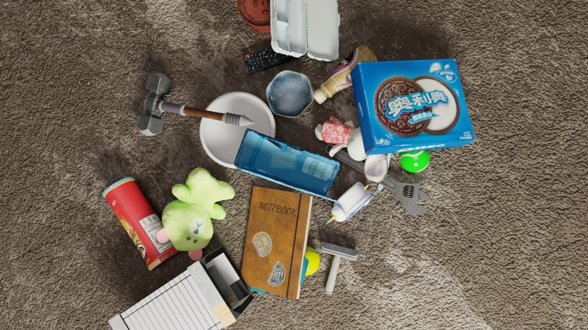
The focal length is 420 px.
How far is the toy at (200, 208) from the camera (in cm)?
97.5
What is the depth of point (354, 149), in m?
0.905
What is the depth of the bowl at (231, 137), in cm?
98.9
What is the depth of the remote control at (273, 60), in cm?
101.2
